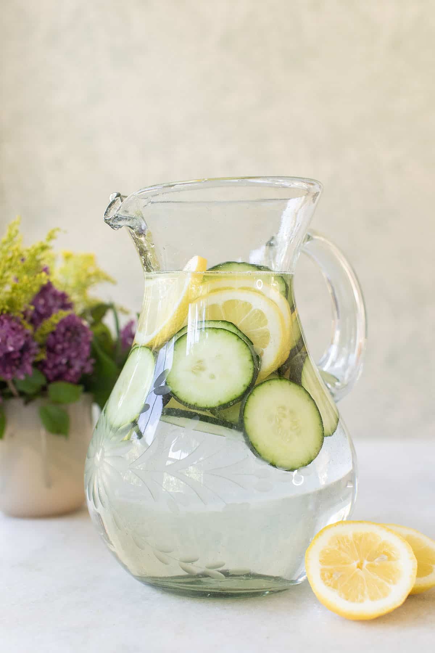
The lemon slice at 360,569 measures 59 millimeters across.
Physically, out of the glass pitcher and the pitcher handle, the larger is the glass pitcher.
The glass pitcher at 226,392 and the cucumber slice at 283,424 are 36 millimeters apart.
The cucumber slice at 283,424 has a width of 51 millimeters.
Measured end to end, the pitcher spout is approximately 52 millimeters.
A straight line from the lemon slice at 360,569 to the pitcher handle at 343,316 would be 182 millimeters long.
